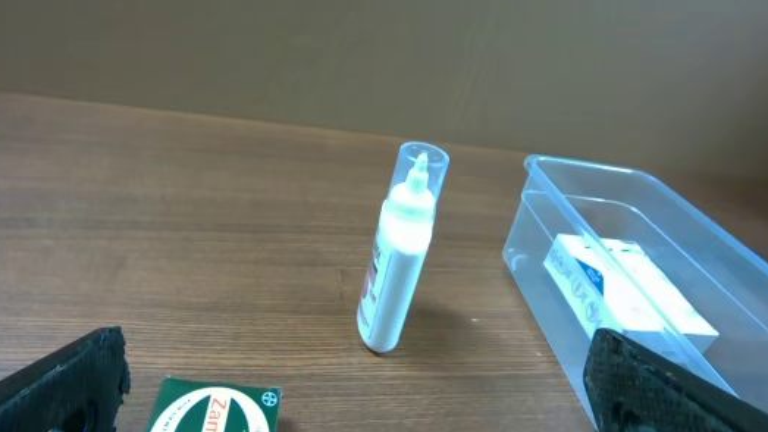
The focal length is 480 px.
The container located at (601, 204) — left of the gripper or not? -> no
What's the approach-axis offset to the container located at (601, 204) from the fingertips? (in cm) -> The approach depth from the fingertips to the container located at (601, 204) is about 29.8 cm.
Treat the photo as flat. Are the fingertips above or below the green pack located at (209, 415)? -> The fingertips appear above the green pack located at (209, 415) in the photo.
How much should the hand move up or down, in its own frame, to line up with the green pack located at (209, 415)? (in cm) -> In gripper coordinates, the vertical correction needed to align with the green pack located at (209, 415) is 12.8 cm down.
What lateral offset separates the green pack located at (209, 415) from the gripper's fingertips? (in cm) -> For the fingers to line up with the green pack located at (209, 415), the hand should shift 7.1 cm left.
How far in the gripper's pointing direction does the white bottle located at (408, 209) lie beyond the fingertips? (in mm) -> Along where the gripper points, the separation between its tips and the white bottle located at (408, 209) is 170 mm.
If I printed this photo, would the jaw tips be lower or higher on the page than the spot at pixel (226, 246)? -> The jaw tips are lower in the photo.
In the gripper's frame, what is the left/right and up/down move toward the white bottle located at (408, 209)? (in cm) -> Aligning the claw with the white bottle located at (408, 209) in the gripper frame takes 2.9 cm right and 6.2 cm down.
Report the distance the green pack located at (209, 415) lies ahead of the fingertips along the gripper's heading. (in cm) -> Counting only the direction the gripper points, the green pack located at (209, 415) is ahead of the jaw tips by 8.4 cm.
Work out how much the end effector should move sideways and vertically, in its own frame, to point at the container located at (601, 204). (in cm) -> Aligning the claw with the container located at (601, 204) in the tool frame takes 21.3 cm right and 13.0 cm down.
